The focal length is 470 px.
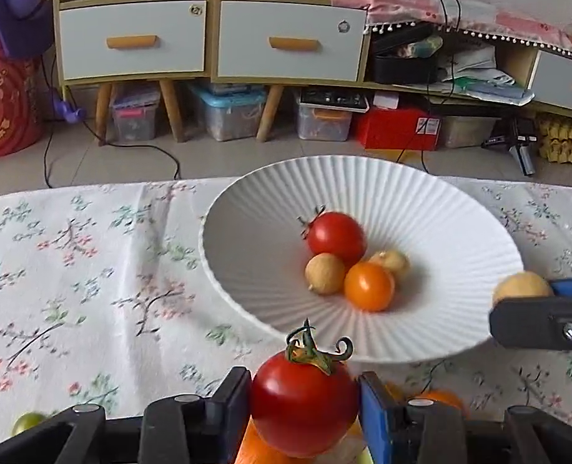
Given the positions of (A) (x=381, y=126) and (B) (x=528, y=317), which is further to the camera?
(A) (x=381, y=126)

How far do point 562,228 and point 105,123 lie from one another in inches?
44.29

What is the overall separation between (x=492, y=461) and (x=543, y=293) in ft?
0.290

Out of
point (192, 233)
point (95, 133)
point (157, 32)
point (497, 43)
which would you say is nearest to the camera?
point (192, 233)

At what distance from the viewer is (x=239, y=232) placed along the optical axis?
310mm

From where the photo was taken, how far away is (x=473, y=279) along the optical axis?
0.290 metres

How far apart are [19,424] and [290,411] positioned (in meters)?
0.148

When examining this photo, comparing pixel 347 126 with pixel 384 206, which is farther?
pixel 347 126

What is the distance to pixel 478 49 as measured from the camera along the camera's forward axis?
1201 mm

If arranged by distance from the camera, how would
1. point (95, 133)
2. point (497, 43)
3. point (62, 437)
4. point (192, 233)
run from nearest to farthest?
1. point (62, 437)
2. point (192, 233)
3. point (95, 133)
4. point (497, 43)

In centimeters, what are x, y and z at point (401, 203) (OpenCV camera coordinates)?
(9.1, -2.3, 36.0)

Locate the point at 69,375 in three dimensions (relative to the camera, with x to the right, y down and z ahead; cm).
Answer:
(-12.6, 8.0, 23.9)

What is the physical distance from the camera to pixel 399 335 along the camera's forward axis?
0.248 metres

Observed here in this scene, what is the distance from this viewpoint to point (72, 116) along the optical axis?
43.22 inches

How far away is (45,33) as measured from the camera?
1041 mm

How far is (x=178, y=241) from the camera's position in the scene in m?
0.348

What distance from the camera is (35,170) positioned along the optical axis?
107.5cm

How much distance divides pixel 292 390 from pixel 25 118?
1.314m

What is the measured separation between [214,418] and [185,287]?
0.210 m

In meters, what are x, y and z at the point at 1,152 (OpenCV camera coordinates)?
(-0.806, -0.242, 1.132)

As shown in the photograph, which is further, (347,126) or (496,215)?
(347,126)

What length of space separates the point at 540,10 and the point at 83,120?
1533 millimetres

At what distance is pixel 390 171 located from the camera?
37.6 cm
